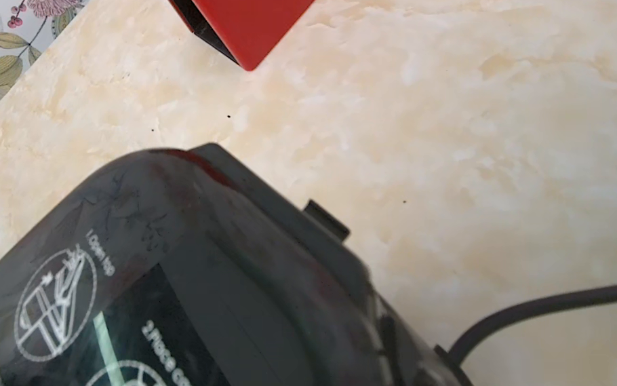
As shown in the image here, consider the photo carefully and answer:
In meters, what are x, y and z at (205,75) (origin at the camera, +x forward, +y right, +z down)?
(0.434, -0.102, -0.109)

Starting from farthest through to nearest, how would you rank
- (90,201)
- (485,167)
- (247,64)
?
1. (247,64)
2. (485,167)
3. (90,201)

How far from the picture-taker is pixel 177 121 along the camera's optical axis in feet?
1.391

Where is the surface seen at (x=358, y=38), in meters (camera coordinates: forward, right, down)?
(0.392, 0.037, -0.120)

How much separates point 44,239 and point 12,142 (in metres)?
0.518

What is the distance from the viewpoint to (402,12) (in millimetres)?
388

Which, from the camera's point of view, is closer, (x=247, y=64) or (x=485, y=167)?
(x=485, y=167)

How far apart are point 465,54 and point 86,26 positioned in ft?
1.488

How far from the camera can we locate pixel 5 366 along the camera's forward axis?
8.5cm

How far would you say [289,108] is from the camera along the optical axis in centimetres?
38.8

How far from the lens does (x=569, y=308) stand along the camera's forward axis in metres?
0.289

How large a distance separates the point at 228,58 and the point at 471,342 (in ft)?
0.949

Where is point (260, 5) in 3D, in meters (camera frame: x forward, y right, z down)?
(0.383, -0.042, -0.151)

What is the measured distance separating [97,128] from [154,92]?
80 millimetres

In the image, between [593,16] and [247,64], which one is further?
[247,64]

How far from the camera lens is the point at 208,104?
42.0cm

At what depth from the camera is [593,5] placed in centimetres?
34.4

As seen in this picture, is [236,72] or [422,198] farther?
[236,72]

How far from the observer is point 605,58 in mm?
329

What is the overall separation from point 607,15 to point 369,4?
0.152 metres

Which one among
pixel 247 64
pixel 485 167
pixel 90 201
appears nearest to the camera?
pixel 90 201

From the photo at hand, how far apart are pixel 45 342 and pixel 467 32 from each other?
13.82 inches

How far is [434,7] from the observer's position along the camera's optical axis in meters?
0.380
